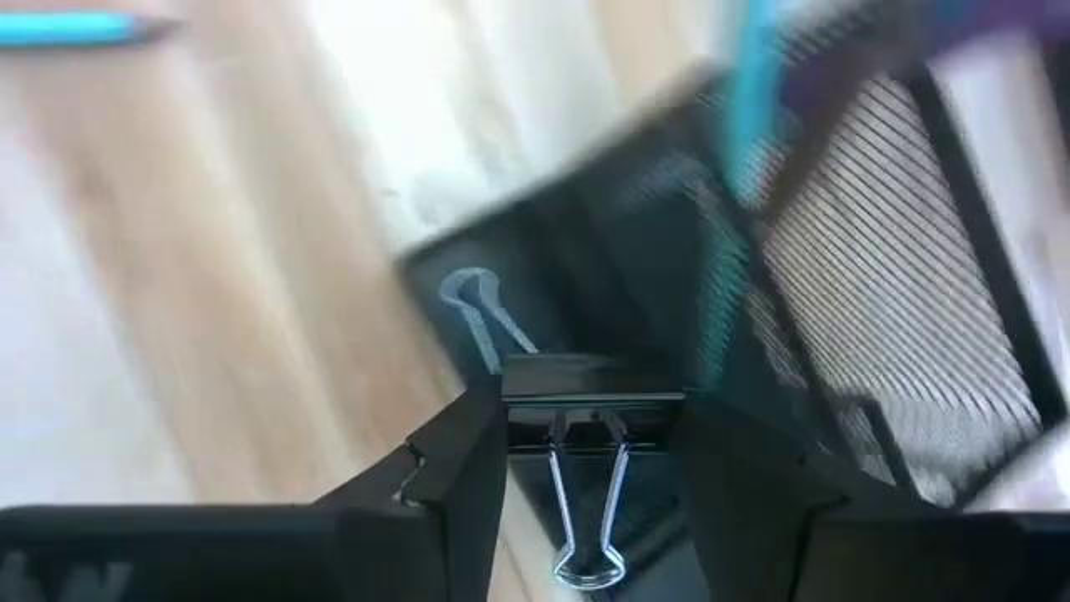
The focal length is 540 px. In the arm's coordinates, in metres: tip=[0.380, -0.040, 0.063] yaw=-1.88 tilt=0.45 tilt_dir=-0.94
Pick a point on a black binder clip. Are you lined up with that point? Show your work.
Black binder clip: at (589, 398)
Where the gripper would land: (588, 396)
Error right in the picture ≈ -0.004 m
Error up in the picture ≈ 0.002 m
Picture right, in the arm's axes = (cos(yaw), sin(yaw)) = (cos(-1.88), sin(-1.88)) = (-0.304, -0.953)
Picture up, in the arm's axes = (-sin(yaw), cos(yaw)) = (0.953, -0.304)
Move = error right × picture right + error up × picture up = -0.004 × (-0.304, -0.953) + 0.002 × (0.953, -0.304) = (0.003, 0.003) m
Goal = tip + move = (0.380, -0.040) + (0.003, 0.003) = (0.383, -0.037) m
Distance to move = √(0.003² + 0.003²) = 0.004 m
Lined up (within 0.02 m)? 0.004 < 0.02, so yes
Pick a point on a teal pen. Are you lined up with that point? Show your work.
Teal pen: at (746, 151)
Where the gripper would land: (588, 396)
Error right in the picture ≈ 0.030 m
Error up in the picture ≈ 0.050 m
Picture right, in the arm's axes = (cos(yaw), sin(yaw)) = (cos(-1.88), sin(-1.88)) = (-0.304, -0.953)
Picture up, in the arm's axes = (-sin(yaw), cos(yaw)) = (0.953, -0.304)
Move = error right × picture right + error up × picture up = 0.030 × (-0.304, -0.953) + 0.050 × (0.953, -0.304) = (0.039, -0.044) m
Goal = tip + move = (0.380, -0.040) + (0.039, -0.044) = (0.419, -0.084) m
Distance to move = √(0.039² + (-0.044)²) = 0.059 m
Lined up (within 0.02 m)? 0.059 ≥ 0.02, so no
